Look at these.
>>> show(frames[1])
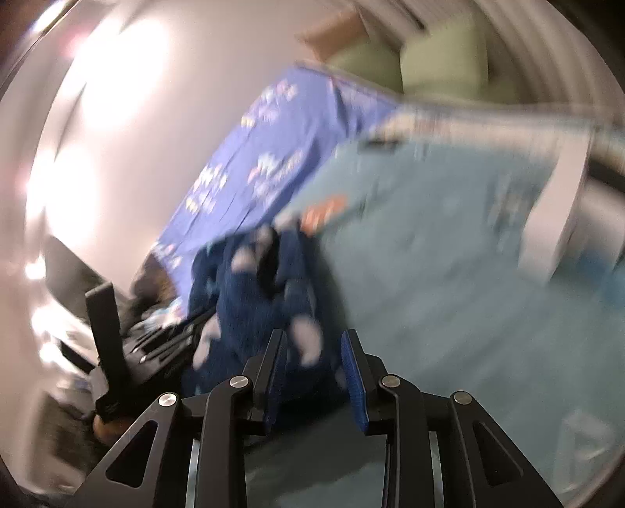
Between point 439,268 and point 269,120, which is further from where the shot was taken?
Point 269,120
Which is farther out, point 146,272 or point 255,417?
Point 146,272
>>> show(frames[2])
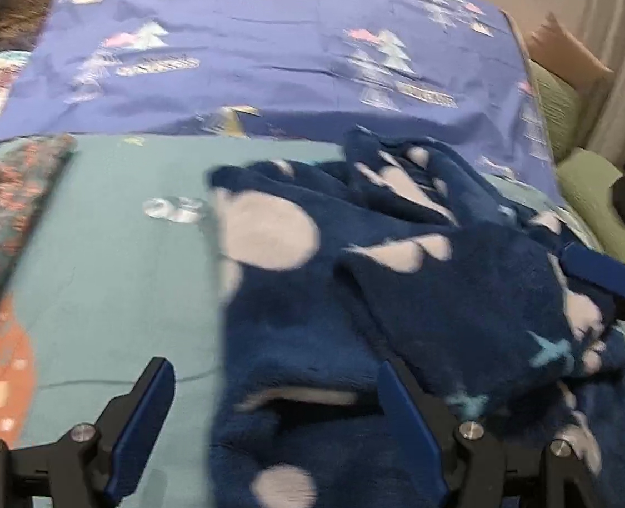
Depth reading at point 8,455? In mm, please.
49 mm
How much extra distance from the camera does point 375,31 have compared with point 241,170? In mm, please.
504 mm
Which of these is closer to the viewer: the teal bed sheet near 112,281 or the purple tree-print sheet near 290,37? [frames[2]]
The teal bed sheet
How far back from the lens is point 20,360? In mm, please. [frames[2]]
140 mm
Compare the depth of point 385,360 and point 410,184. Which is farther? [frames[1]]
Point 410,184
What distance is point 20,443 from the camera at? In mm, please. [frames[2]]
105 mm
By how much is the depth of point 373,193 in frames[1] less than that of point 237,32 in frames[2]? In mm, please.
306 mm
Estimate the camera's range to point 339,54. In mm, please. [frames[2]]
663 mm
